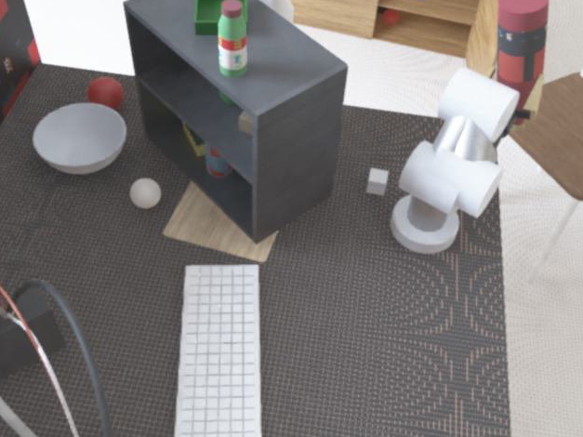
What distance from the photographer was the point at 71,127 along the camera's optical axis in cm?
143.7

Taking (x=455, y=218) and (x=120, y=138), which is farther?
(x=120, y=138)

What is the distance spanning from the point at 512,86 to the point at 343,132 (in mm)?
358

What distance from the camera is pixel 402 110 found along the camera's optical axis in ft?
9.33

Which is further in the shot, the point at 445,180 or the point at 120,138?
the point at 120,138

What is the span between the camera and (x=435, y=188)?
1.19 m

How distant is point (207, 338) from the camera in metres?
1.15

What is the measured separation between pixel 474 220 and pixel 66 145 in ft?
2.73

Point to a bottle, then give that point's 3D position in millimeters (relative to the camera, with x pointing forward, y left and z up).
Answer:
(232, 39), at (1049, 88, 268)

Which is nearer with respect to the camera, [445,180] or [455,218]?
[445,180]

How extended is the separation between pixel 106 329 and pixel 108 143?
0.43 m

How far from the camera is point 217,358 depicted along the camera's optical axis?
112.8 cm

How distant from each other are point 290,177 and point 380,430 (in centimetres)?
45.0

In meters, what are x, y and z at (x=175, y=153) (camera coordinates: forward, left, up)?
(1.420, 0.236, 0.131)

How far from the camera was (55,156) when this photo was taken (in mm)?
1398

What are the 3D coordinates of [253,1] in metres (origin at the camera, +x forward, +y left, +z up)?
(1.238, 0.067, 0.384)

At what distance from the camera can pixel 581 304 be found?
2281mm

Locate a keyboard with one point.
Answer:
[219, 357]

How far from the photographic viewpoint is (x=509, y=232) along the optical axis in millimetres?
2459

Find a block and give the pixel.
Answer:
(377, 181)
